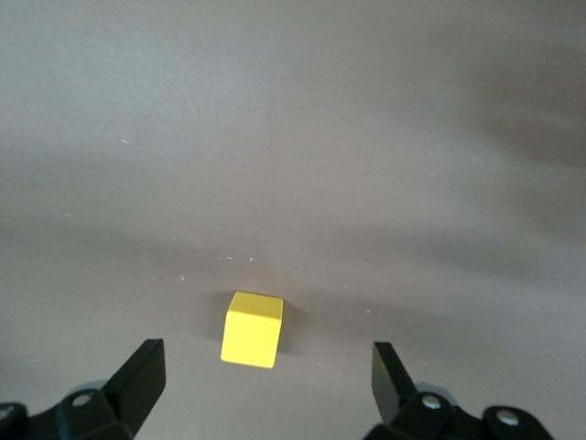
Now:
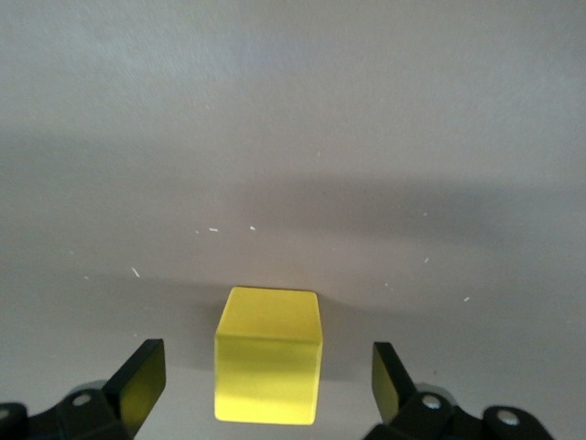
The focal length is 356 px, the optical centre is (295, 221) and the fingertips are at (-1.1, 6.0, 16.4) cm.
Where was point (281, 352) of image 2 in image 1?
[261, 326]
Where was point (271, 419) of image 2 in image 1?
[251, 362]
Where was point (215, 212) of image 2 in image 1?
[231, 248]
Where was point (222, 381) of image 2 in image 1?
[227, 338]
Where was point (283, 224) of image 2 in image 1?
[268, 258]
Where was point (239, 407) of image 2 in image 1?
[235, 353]
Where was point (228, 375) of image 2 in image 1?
[232, 335]
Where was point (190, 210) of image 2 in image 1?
[218, 246]
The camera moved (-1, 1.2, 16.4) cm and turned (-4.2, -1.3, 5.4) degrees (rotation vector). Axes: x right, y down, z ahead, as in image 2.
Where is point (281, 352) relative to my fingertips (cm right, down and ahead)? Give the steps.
Match in image 1: (261, 326)
Lens distortion: small
Corrected for the turn = (261, 326) rotated by (4.2, 1.3, -5.4) degrees = (278, 300)
Disparity in y = 300 − 352 = -52 px
Pixels from centre = 300 − 221 = 79 px
Depth = (focal length × move down − pixels from centre × move ahead) / disparity = (356 × 1.2 − 79 × 16.4) / (-52) = (427.2 − 1295.6) / (-52) = -868.4 / (-52) = 16.7 cm
Right of the camera = (x − centre x) × depth / focal length = (281 − 295) × 16.7 / 356 = -0.7 cm
Down from the camera = (y − centre y) × depth / focal length = (352 − 221) × 16.7 / 356 = 6.1 cm
From the fingertips = (right, down, depth) − fingertips = (-0.7, 6.1, 16.7) − (-1.1, 6.0, 16.4) = (0.4, 0.1, 0.3) cm
If I closed now, would that point be between the fingertips? yes
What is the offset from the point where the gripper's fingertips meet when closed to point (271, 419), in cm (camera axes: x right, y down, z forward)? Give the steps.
Match in image 1: (251, 362)
Lens distortion: small
Corrected for the turn = (251, 362) rotated by (4.2, 1.3, -5.4) degrees = (272, 335)
Disparity in y = 335 − 419 = -84 px
Pixels from centre = 335 − 221 = 114 px
Depth = (focal length × move down − pixels from centre × move ahead) / disparity = (356 × 1.2 − 114 × 16.4) / (-84) = (427.2 − 1869.6) / (-84) = -1442.4 / (-84) = 17.2 cm
Right of the camera = (x − centre x) × depth / focal length = (271 − 295) × 17.2 / 356 = -1.2 cm
Down from the camera = (y − centre y) × depth / focal length = (419 − 221) × 17.2 / 356 = 9.6 cm
From the fingertips = (right, down, depth) − fingertips = (-1.2, 9.6, 17.2) − (-1.1, 6.0, 16.4) = (-0.1, 3.6, 0.8) cm
If I closed now, would that point be between the fingertips? no
